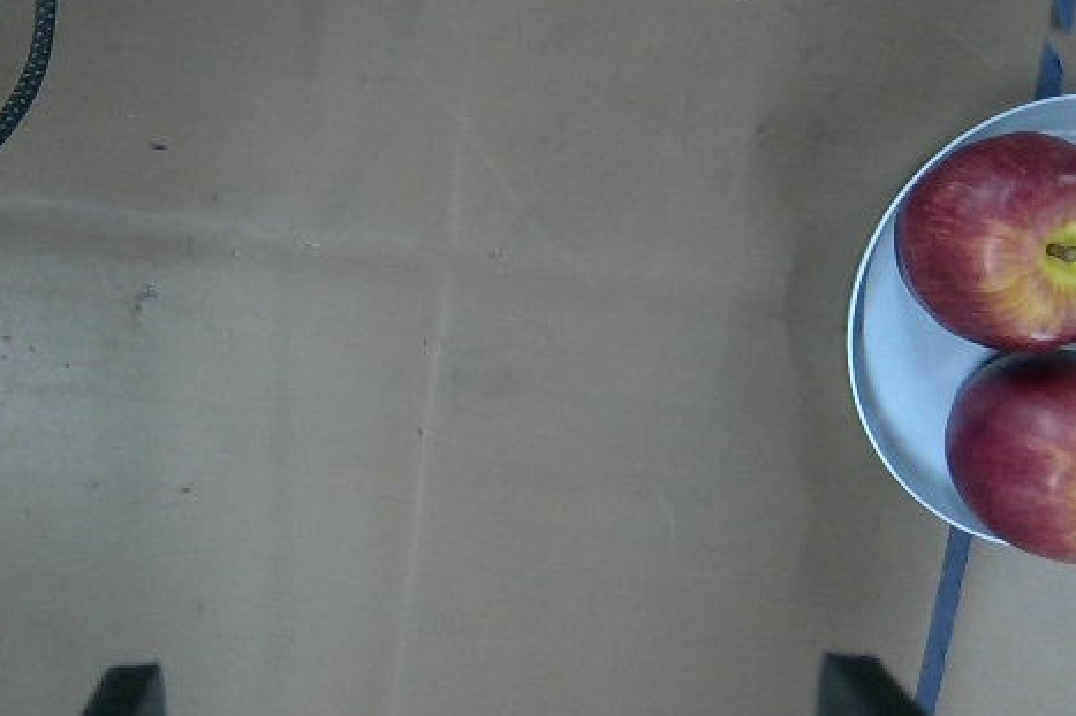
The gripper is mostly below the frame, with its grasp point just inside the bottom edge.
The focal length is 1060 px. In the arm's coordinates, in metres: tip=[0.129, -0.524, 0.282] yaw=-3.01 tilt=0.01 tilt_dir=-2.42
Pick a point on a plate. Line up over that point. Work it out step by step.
Plate: pixel (911, 367)
Where the gripper would land: (432, 380)
Gap right in the image ≈ 0.198 m
Gap up in the image ≈ 0.002 m
Image right, in the arm's axes = (cos(yaw), sin(yaw)) = (cos(-3.01), sin(-3.01)) = (-0.991, -0.131)
Image up, in the arm's axes = (-sin(yaw), cos(yaw)) = (0.131, -0.991)
Move = gap right * image right + gap up * image up = 0.198 * (-0.991, -0.131) + 0.002 * (0.131, -0.991) = (-0.196, -0.028) m
New position = tip + move = (0.129, -0.524) + (-0.196, -0.028) = (-0.067, -0.552) m
Length of the move = sqrt((-0.196)^2 + (-0.028)^2) = 0.198 m
Already lined up (within 0.02 m)? 0.198 >= 0.02, so no
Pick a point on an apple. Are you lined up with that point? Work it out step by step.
Apple: pixel (1017, 231)
Where the gripper would land: (432, 380)
Gap right in the image ≈ 0.201 m
Gap up in the image ≈ 0.060 m
Image right, in the arm's axes = (cos(yaw), sin(yaw)) = (cos(-3.01), sin(-3.01)) = (-0.991, -0.131)
Image up, in the arm's axes = (-sin(yaw), cos(yaw)) = (0.131, -0.991)
Move = gap right * image right + gap up * image up = 0.201 * (-0.991, -0.131) + 0.060 * (0.131, -0.991) = (-0.191, -0.086) m
New position = tip + move = (0.129, -0.524) + (-0.191, -0.086) = (-0.062, -0.610) m
Length of the move = sqrt((-0.191)^2 + (-0.086)^2) = 0.209 m
Lined up (within 0.02 m)? 0.209 >= 0.02, so no
